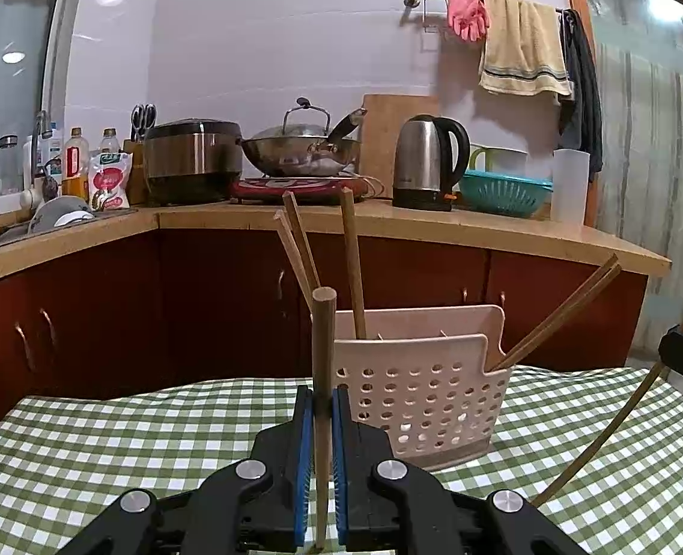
The camera depth at point column 344, row 266 is 27.6 inches.
The vector from the wooden chopstick at column 323, row 340 to the checked tablecloth at column 83, row 460 has a length of 13.7 inches.
Looking through the camera, the pink perforated utensil basket at column 431, row 400 is about 11.3 inches away.
